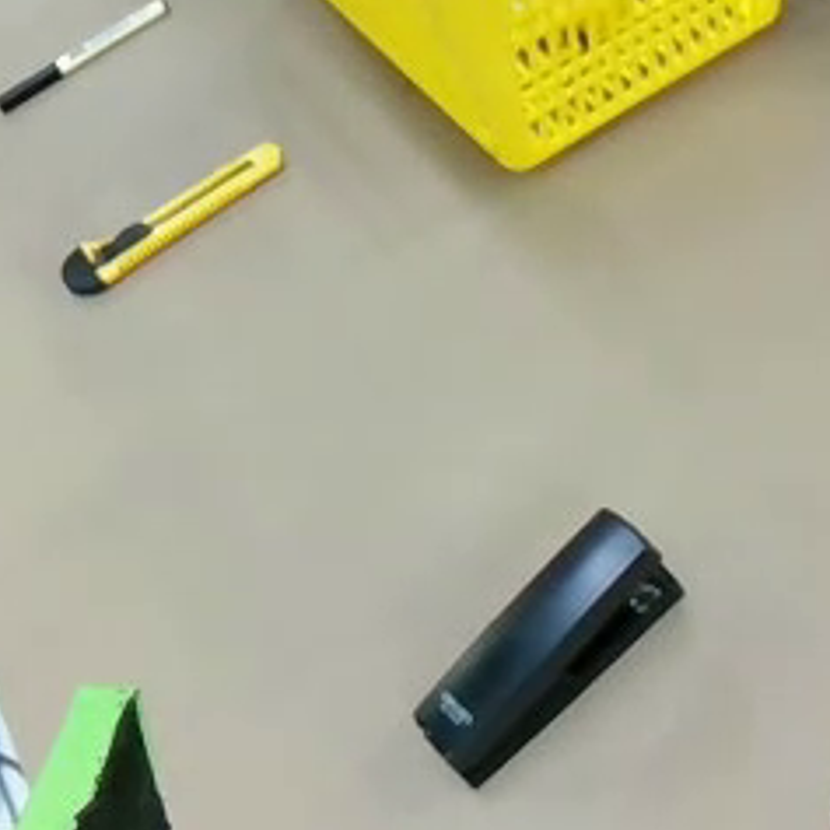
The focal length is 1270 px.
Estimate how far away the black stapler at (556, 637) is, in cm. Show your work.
Real size ≈ 11.3 cm
Opposite edges: (441, 752), (650, 544)
Size in pixels = sqrt((650 - 441)^2 + (752 - 544)^2) = 295 px
Distance = focal length * real size / size in pixels = 1270 * 11.3 / 295 = 48.6 cm
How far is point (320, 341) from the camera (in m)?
0.64
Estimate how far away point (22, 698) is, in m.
0.55
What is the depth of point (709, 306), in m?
0.60
